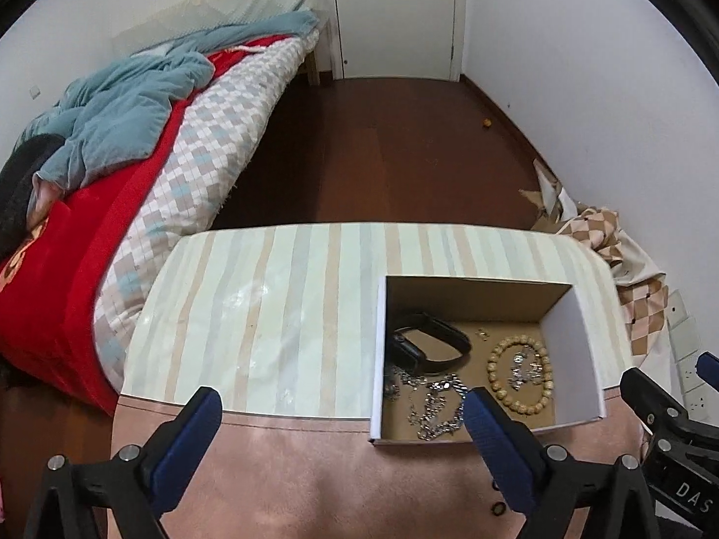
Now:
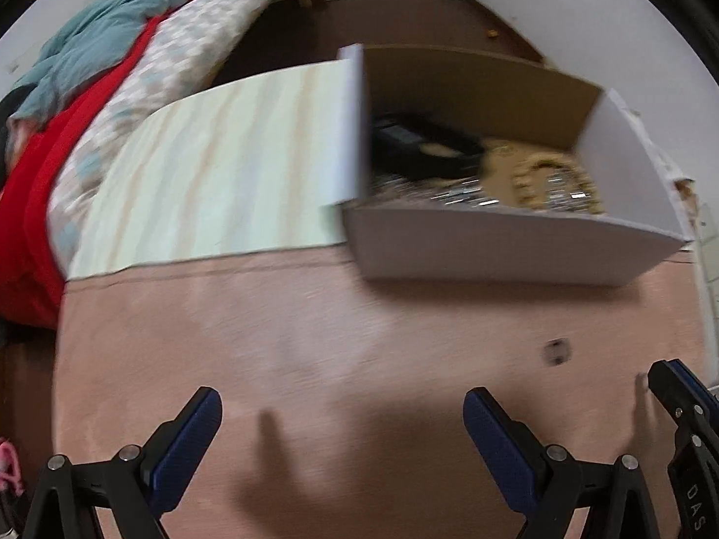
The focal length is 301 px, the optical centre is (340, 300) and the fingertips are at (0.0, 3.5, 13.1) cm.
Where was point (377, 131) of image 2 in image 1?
[393, 342]
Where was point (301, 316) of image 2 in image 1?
[333, 465]
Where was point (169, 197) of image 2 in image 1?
[220, 354]
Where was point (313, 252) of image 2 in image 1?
[341, 423]
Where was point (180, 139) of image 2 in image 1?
[222, 288]
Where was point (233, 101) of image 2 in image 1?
[268, 256]
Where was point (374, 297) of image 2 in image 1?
[383, 455]
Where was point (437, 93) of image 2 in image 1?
[440, 302]
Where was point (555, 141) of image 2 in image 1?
[527, 318]
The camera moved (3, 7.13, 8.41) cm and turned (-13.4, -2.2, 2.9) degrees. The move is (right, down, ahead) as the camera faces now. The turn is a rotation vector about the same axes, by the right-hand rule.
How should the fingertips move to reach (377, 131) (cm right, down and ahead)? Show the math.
In image 1: (393, 342)
Lens distortion: too large to triangulate
Estimated depth: about 15.0 cm
Right of the camera: about 2.1 cm
Down from the camera: about -9.6 cm
Offset = (right, down, depth) - fingertips = (2.1, -9.6, 15.0) - (0.0, 3.5, 13.1) = (2.1, -13.1, 1.9) cm
Between the fingers? no
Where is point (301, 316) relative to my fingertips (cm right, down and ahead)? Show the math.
In image 1: (333, 465)
Lens distortion: too large to triangulate
Estimated depth: about 15.8 cm
Right of the camera = (x - centre x) * depth / focal length = (301 - 340) * 15.8 / 301 = -2.0 cm
Down from the camera = (y - centre y) * depth / focal length = (316 - 300) * 15.8 / 301 = 0.8 cm
Offset = (right, down, depth) - fingertips = (-2.0, 0.8, 15.8) - (0.0, 3.5, 13.1) = (-2.0, -2.7, 2.7) cm
Between the fingers? no
